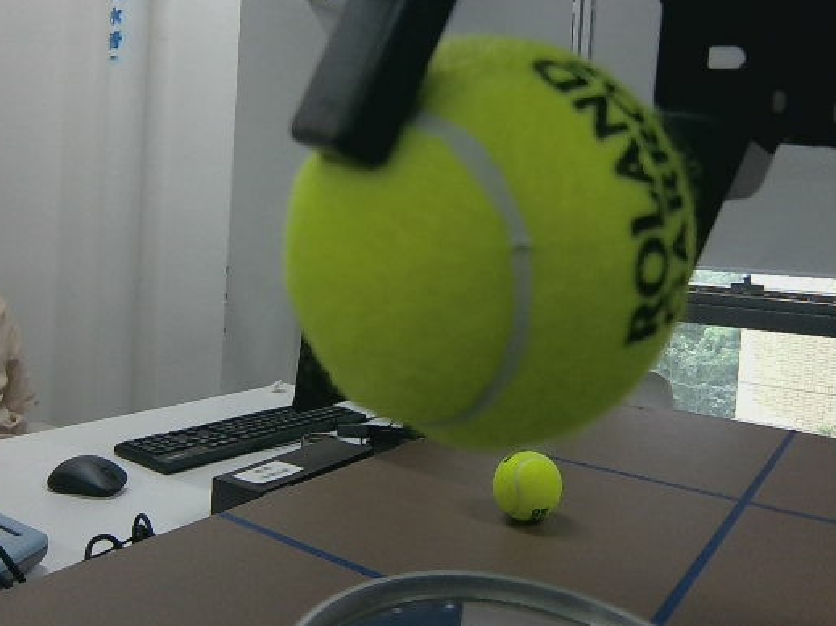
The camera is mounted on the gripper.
| foreground pick, the keyboard located at [210, 443] vs the ball located at [490, 282] | The ball |
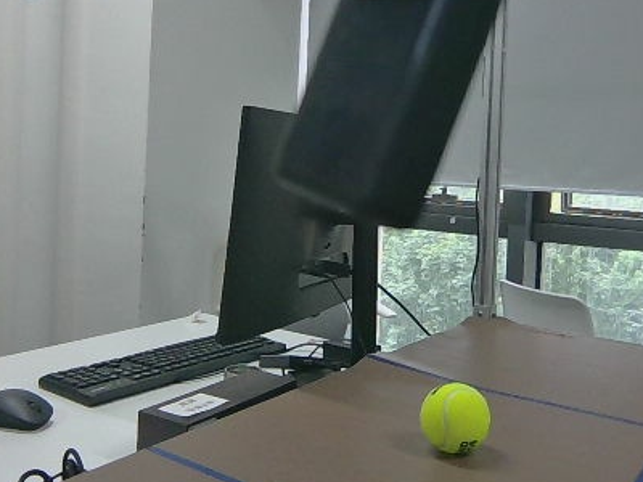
| foreground pick, the keyboard located at [92, 384] vs the ball located at [454, 413] | The ball |
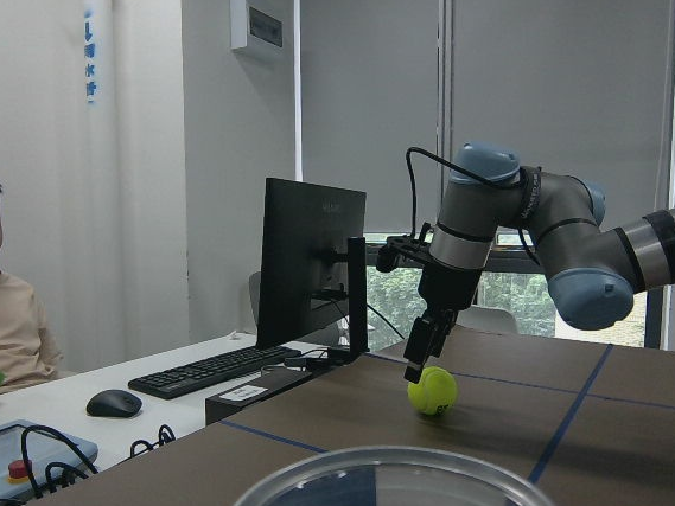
| foreground pick, the ball located at [432, 397] vs the keyboard located at [171, 383] | The ball |
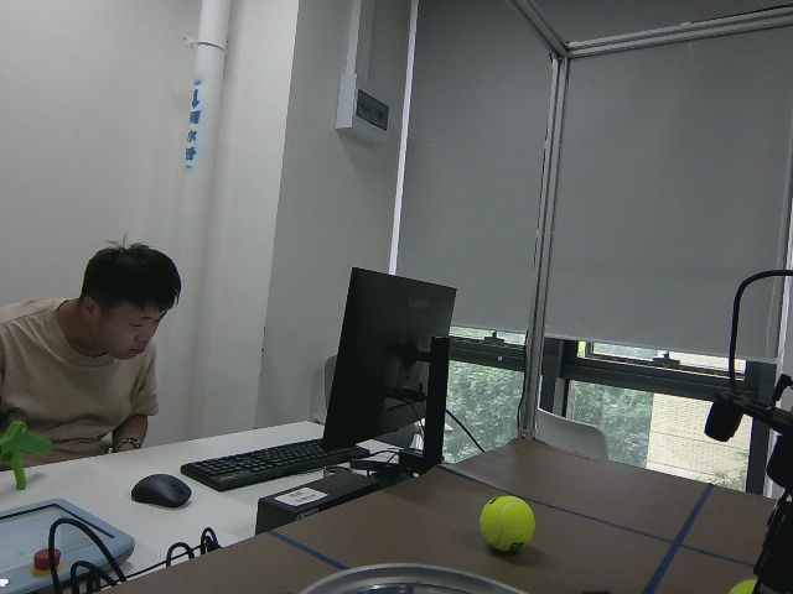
| foreground pick, the keyboard located at [254, 467] vs the ball located at [508, 525] | The ball |
